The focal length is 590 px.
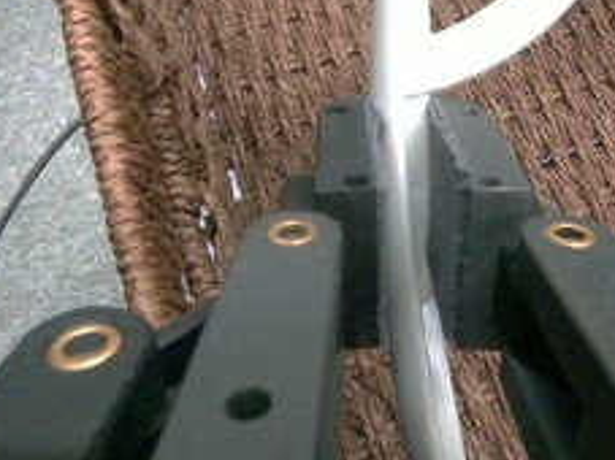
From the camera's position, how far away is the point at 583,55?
23.8cm

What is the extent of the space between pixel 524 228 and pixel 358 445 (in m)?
0.144

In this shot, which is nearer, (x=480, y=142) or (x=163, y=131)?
(x=480, y=142)

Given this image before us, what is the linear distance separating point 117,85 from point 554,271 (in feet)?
0.340

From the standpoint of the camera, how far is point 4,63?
1.037m

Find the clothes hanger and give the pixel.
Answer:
[407,150]

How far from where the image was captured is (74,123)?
990mm

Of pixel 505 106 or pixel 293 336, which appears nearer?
pixel 293 336

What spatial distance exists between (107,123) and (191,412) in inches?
3.32

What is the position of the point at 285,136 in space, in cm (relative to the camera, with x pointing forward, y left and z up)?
(23.8, 0.8, 3.8)

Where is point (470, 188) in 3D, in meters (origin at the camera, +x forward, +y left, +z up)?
(0.082, -0.023, 0.006)

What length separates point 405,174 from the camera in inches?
4.11

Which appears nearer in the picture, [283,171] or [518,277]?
[518,277]

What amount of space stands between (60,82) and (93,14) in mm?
972

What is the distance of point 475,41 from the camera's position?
106 millimetres

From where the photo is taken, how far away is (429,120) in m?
0.104

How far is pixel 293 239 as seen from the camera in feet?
0.269

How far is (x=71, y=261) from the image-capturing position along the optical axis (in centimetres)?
91.1
